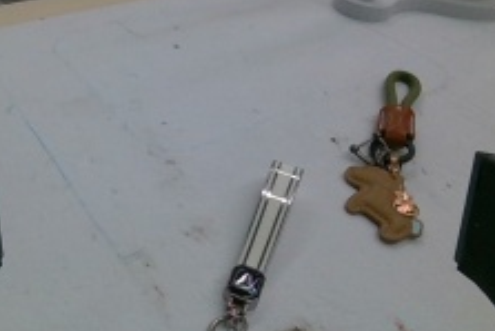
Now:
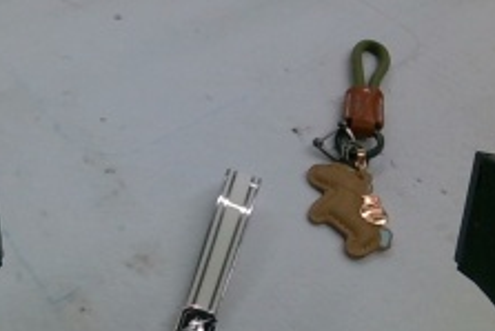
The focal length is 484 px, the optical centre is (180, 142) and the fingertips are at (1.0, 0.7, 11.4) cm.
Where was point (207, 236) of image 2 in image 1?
[255, 214]
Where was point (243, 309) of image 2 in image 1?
[286, 275]
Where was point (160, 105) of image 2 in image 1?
[214, 114]
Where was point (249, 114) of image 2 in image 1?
[292, 125]
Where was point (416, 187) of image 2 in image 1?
[445, 191]
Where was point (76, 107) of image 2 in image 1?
[141, 112]
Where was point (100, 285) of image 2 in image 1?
[163, 247]
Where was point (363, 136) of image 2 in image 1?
[396, 146]
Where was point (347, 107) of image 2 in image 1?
[381, 122]
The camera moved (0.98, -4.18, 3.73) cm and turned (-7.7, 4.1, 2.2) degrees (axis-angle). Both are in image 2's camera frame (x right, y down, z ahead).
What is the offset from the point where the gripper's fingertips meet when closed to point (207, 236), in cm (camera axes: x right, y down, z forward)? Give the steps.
Same point in image 1: (255, 214)
Lens distortion: small
With the camera's turn undone = (255, 214) rotated by (7.7, -4.1, -2.2) degrees = (221, 146)
Disparity in y = 146 − 236 = -90 px
Pixels from centre = 146 − 142 = 4 px
Depth = (focal length × move down − pixels from centre × move ahead) / disparity = (484 × (-4.18) − 4 × 3.73) / (-90) = (-2023.12 − 14.92) / (-90) = -2038.04 / (-90) = 22.6 cm
Right of the camera = (x − centre x) × depth / focal length = (207 − 180) × 22.6 / 484 = 1.3 cm
Down from the camera = (y − centre y) × depth / focal length = (236 − 142) × 22.6 / 484 = 4.4 cm
From the fingertips = (right, down, depth) − fingertips = (1.3, 4.4, 22.6) − (1.0, 0.7, 11.4) = (0.3, 3.7, 11.2) cm
If I closed now, would that point be between the fingertips? no
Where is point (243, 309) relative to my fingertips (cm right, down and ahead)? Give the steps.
Same point in image 1: (286, 275)
Lens distortion: small
With the camera's turn undone = (286, 275) rotated by (7.7, -4.1, -2.2) degrees = (251, 203)
Disparity in y = 203 − 309 = -106 px
Pixels from centre = 203 − 142 = 61 px
Depth = (focal length × move down − pixels from centre × move ahead) / disparity = (484 × (-4.18) − 61 × 3.73) / (-106) = (-2023.12 − 227.53) / (-106) = -2250.65 / (-106) = 21.2 cm
Right of the camera = (x − centre x) × depth / focal length = (243 − 180) × 21.2 / 484 = 2.8 cm
Down from the camera = (y − centre y) × depth / focal length = (309 − 142) × 21.2 / 484 = 7.3 cm
From the fingertips = (right, down, depth) − fingertips = (2.8, 7.3, 21.2) − (1.0, 0.7, 11.4) = (1.8, 6.6, 9.8) cm
If I closed now, would that point be between the fingertips? no
